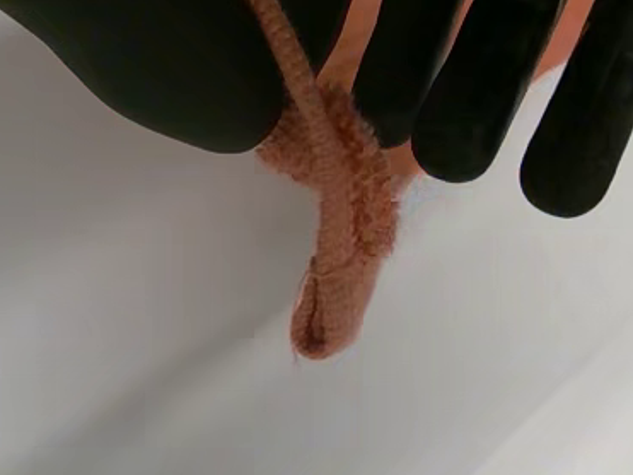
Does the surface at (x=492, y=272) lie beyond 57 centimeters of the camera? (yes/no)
no
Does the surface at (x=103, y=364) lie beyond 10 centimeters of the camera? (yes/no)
yes
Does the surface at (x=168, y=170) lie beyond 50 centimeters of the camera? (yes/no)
no
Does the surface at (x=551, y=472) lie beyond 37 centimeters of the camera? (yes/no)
no
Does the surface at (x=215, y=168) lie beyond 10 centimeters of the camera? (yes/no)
yes
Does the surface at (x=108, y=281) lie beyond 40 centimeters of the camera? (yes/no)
no
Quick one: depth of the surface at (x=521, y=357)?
27.1 centimeters
